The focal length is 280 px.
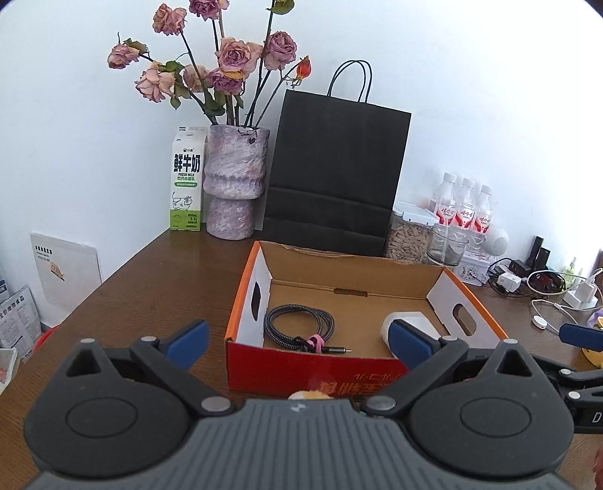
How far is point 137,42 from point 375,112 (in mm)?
500

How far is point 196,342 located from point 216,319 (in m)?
0.248

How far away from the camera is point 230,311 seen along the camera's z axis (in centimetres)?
37.7

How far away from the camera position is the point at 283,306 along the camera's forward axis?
0.379 meters

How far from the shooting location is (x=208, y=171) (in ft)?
1.777

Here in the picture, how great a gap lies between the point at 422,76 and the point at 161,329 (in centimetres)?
72.9

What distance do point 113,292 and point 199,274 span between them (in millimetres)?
149

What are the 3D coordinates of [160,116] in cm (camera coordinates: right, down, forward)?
(-35.3, -34.6, 59.4)

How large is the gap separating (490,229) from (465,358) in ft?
2.355

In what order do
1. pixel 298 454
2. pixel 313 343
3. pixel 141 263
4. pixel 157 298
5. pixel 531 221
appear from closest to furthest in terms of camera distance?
1. pixel 298 454
2. pixel 313 343
3. pixel 157 298
4. pixel 141 263
5. pixel 531 221

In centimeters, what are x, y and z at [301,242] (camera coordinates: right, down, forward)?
(0.4, -2.1, 58.7)

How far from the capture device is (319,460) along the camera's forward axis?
42 millimetres

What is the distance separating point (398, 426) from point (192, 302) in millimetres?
372

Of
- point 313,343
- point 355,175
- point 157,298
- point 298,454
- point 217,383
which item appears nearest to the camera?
point 298,454

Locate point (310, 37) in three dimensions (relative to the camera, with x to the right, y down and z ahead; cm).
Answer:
(2.6, -49.6, 51.1)

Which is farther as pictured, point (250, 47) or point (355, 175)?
point (355, 175)

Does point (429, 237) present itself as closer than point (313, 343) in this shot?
No

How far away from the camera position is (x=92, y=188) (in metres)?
0.672

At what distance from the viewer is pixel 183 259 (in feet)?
1.595

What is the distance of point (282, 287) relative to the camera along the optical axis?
0.452m

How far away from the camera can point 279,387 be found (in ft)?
0.811

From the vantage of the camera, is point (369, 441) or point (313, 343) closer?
point (369, 441)

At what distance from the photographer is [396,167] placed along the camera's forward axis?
0.510m
